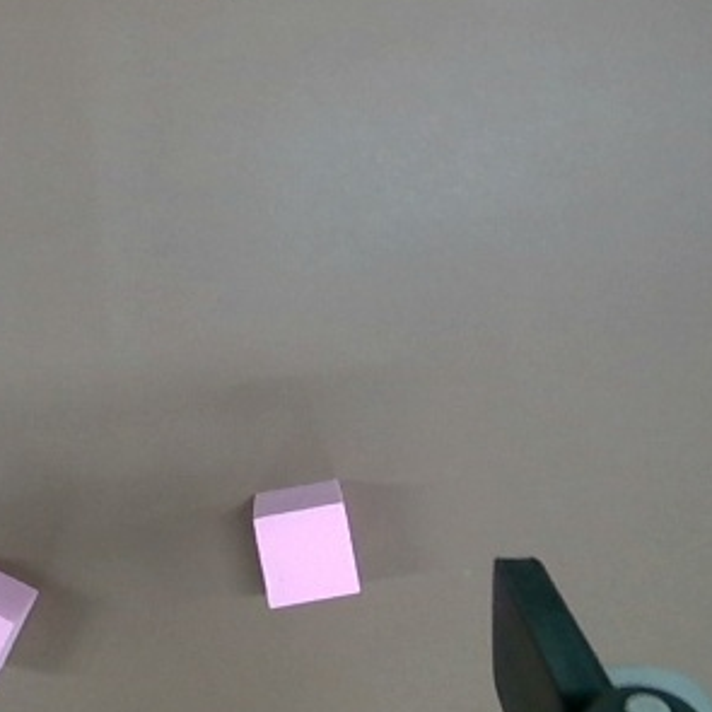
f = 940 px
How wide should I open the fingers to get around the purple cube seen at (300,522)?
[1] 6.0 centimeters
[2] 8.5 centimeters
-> [1]
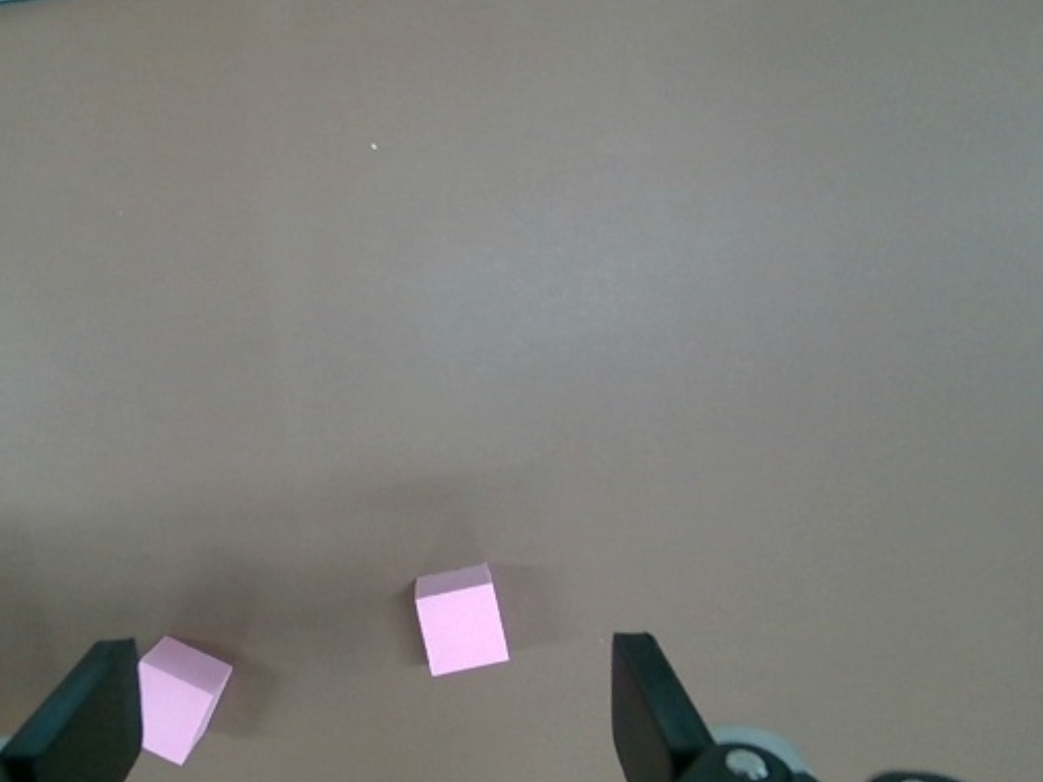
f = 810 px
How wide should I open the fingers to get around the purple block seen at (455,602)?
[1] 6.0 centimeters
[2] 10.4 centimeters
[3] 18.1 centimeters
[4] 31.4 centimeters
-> [1]
